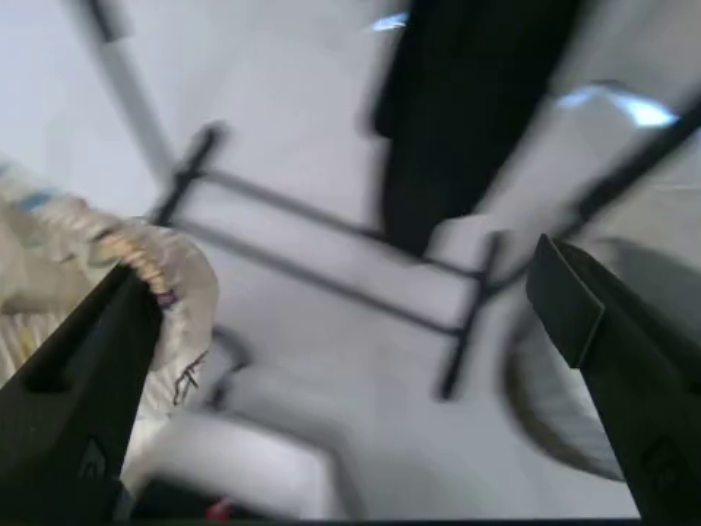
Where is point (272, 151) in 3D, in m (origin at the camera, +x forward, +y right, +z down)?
(1.153, -0.191, -0.274)

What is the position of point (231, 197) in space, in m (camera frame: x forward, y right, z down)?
(1.096, -0.278, -0.152)

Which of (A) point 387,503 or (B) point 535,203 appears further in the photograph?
(B) point 535,203

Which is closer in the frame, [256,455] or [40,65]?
[256,455]

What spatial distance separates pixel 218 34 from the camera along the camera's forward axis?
1269 mm

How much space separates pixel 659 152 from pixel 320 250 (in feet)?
2.267

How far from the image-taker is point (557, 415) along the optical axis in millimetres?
795

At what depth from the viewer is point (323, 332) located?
3.314ft

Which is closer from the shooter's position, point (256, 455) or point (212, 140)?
point (256, 455)

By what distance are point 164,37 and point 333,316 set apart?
889 mm

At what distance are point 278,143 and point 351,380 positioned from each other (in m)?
0.595

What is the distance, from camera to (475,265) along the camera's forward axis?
1093 millimetres

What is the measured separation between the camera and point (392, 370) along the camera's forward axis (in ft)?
3.280

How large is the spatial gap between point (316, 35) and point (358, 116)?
0.934 feet

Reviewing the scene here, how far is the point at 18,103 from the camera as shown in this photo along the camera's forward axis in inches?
44.02

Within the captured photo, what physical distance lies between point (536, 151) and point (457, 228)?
309mm

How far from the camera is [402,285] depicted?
3.495 feet

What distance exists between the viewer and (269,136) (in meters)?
1.168

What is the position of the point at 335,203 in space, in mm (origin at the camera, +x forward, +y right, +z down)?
(1119, -36, -139)

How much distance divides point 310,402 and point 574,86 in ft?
3.403

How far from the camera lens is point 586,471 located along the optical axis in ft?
3.003

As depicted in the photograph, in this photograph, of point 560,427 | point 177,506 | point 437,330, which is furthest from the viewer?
point 437,330

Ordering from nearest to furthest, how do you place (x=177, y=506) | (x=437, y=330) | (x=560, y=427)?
(x=177, y=506) < (x=560, y=427) < (x=437, y=330)
